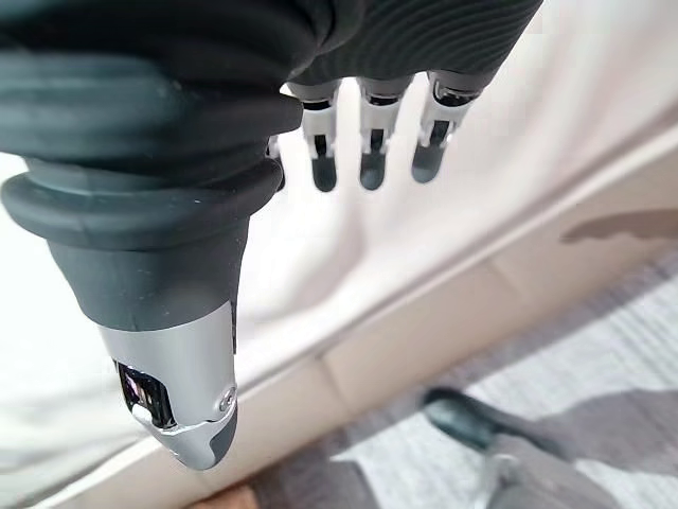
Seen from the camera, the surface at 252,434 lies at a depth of 425 mm.
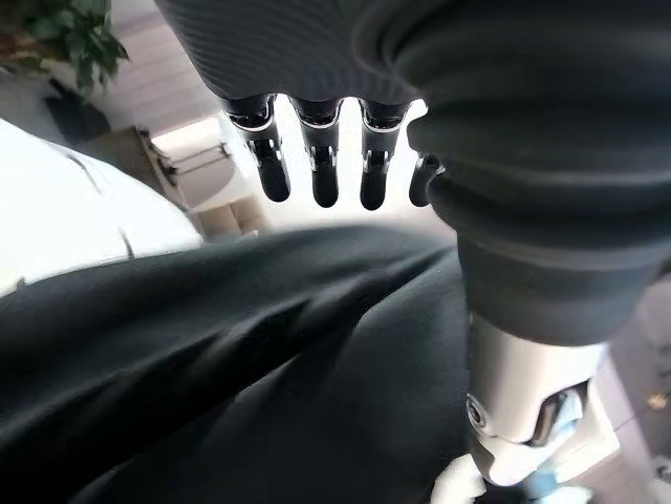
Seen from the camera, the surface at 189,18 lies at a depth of 63 mm.
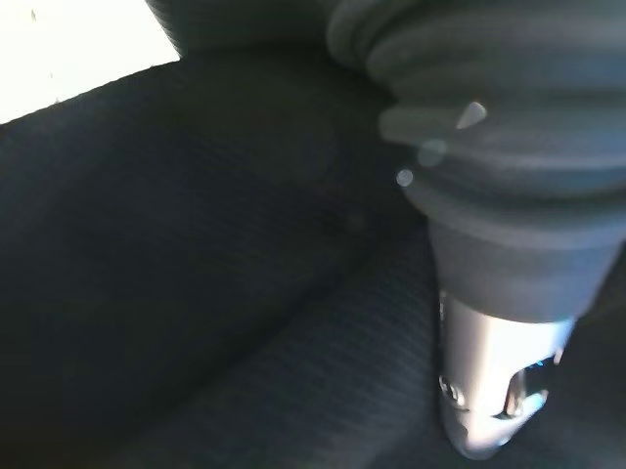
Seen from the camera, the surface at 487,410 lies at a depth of 64 mm.
